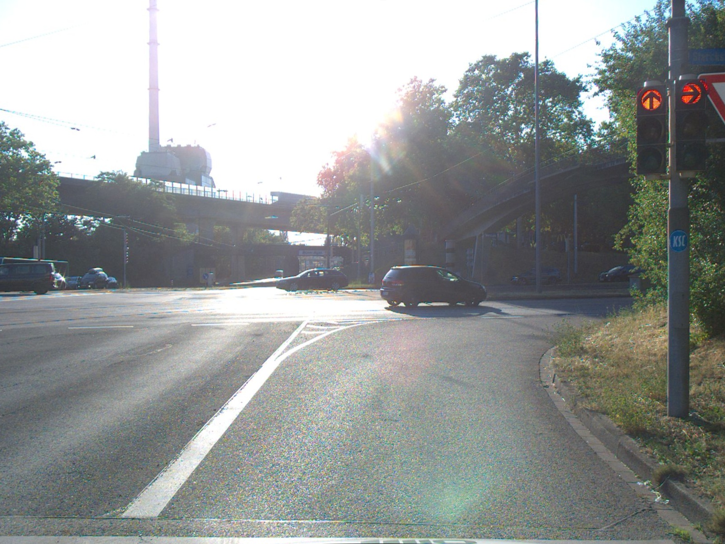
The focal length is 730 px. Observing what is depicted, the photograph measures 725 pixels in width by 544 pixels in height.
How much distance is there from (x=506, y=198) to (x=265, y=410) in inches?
1967

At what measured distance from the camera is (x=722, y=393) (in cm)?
770

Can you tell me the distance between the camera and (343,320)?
20.6m

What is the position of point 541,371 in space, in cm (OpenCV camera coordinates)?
(271, 144, 1099)

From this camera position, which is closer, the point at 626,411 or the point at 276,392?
the point at 626,411

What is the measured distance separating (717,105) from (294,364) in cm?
698

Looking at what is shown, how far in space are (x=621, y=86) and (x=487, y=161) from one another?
66.8m

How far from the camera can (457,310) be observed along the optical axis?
25.0 metres

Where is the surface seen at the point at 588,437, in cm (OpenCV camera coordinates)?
(210, 146, 677)

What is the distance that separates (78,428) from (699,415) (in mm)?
5884

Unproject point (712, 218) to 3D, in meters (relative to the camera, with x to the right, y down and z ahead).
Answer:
(4.50, -0.66, 9.30)

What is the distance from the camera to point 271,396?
856 centimetres

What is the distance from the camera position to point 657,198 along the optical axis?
1203cm

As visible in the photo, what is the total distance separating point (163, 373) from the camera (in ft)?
35.6

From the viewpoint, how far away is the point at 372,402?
330 inches

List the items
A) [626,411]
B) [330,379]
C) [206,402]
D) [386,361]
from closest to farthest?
1. [626,411]
2. [206,402]
3. [330,379]
4. [386,361]

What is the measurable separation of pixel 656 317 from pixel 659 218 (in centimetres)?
491

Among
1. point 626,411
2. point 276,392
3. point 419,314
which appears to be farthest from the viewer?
point 419,314

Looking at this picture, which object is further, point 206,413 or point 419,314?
point 419,314

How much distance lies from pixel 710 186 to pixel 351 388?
5.35 metres

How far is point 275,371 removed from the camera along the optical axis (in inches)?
419

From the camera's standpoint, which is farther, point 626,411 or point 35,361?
point 35,361

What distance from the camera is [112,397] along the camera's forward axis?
28.6 feet
